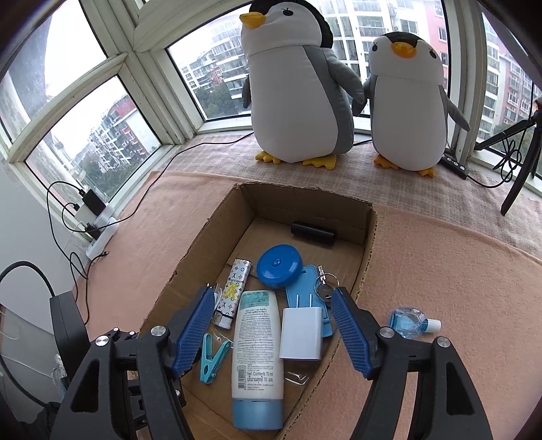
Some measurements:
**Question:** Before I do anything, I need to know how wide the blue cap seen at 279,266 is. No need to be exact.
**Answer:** Roughly 5 centimeters.

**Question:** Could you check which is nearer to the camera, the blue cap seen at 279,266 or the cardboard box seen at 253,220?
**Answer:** The blue cap is the nearer one.

